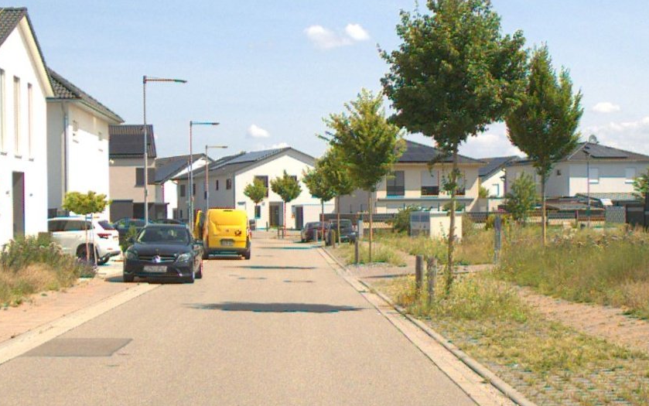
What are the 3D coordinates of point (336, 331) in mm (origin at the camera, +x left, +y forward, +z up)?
(-172, 17842, -1753)

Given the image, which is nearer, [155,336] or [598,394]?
[598,394]

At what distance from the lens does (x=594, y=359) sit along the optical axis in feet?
44.1

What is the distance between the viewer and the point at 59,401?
34.9 feet

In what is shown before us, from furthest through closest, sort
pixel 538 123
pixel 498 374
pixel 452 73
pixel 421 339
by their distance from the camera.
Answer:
pixel 538 123
pixel 452 73
pixel 421 339
pixel 498 374

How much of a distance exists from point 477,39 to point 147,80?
25.0 meters

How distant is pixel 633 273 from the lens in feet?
74.5

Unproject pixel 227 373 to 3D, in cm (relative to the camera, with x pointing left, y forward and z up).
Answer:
(100, 1281, -167)

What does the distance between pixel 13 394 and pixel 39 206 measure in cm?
3020

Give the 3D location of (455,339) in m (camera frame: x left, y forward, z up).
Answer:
(-1.70, 16.30, -1.70)

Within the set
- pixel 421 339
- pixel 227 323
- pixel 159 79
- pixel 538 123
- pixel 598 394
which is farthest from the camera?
pixel 159 79

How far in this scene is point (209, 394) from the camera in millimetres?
11158

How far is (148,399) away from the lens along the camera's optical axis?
35.7ft

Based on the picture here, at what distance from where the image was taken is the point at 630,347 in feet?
46.9

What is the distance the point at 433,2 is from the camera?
23.0m

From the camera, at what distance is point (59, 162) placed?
4746 cm

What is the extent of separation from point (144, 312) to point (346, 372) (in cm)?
898

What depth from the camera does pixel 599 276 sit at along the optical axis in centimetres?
2305

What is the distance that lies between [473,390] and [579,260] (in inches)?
592

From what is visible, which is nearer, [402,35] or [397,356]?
[397,356]

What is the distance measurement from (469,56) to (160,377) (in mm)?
11025

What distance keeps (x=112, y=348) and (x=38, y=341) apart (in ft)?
4.59
